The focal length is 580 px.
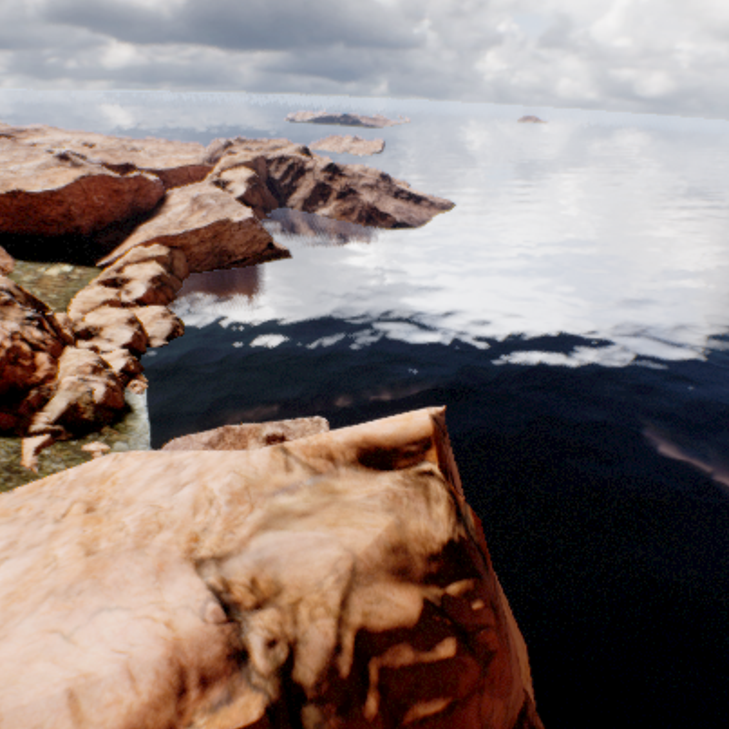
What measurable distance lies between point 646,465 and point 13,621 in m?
47.6

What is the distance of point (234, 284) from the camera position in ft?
256

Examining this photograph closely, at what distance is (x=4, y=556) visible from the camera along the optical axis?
36.8 feet

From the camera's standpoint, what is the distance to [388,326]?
68848 millimetres

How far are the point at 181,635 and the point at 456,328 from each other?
2440 inches

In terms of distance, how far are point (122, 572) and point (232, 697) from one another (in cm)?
316

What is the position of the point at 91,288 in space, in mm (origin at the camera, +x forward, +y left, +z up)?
(66829, 32250, 8964)

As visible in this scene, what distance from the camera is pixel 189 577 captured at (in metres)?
10.9

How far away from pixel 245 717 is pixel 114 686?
81.2 inches

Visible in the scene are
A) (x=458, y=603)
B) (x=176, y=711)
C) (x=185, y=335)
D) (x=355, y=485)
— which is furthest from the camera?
(x=185, y=335)

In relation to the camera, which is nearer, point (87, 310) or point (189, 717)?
point (189, 717)

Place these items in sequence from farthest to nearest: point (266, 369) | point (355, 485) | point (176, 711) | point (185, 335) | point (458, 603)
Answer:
1. point (185, 335)
2. point (266, 369)
3. point (355, 485)
4. point (458, 603)
5. point (176, 711)

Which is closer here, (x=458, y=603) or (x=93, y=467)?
(x=458, y=603)

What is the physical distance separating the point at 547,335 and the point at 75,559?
6422 centimetres

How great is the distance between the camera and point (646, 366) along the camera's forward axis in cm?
6339

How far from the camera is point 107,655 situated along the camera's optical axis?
9.14 m

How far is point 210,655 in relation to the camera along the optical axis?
9.57 meters

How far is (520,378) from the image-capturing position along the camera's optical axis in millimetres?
59294

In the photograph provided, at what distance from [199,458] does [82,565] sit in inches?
141

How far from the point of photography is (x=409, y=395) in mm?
55183

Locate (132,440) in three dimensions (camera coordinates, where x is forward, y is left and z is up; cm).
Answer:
(4578, 1857, -604)

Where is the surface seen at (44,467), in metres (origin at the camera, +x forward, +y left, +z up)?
(39.65, 22.29, -7.14)

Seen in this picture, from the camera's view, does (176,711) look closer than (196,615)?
Yes
